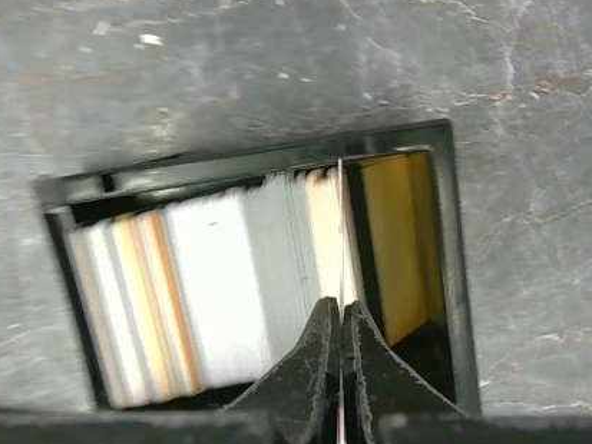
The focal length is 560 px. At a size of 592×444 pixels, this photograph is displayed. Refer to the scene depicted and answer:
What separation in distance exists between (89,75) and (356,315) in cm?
21.1

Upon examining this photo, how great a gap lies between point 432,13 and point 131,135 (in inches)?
6.14

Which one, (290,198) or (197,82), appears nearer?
(290,198)

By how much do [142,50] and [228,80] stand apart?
43mm

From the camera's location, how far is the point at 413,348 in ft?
0.799

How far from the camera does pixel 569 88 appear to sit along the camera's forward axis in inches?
10.26

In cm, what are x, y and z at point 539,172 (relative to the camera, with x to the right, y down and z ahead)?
(12.1, -2.5, 26.9)

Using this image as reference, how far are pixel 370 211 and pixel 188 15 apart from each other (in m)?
0.129

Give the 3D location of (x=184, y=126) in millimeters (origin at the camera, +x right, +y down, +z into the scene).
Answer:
(-54, -46, 282)

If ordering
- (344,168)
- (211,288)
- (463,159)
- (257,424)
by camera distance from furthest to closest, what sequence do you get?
1. (463,159)
2. (211,288)
3. (344,168)
4. (257,424)

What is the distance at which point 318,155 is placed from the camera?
0.660ft

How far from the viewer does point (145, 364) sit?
0.255 m

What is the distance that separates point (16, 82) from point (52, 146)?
3.4cm

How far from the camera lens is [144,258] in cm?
24.5

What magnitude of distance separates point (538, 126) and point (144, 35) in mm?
194

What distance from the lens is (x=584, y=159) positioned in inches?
10.48

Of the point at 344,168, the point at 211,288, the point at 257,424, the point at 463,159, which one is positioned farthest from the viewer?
the point at 463,159

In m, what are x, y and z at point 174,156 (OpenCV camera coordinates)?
(-0.059, -0.032, 0.286)

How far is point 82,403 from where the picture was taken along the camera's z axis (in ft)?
1.037

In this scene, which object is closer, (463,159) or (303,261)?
(303,261)

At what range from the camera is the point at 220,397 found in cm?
25.5

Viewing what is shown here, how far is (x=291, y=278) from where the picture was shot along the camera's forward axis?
0.242 meters

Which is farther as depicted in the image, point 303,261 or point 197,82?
point 197,82
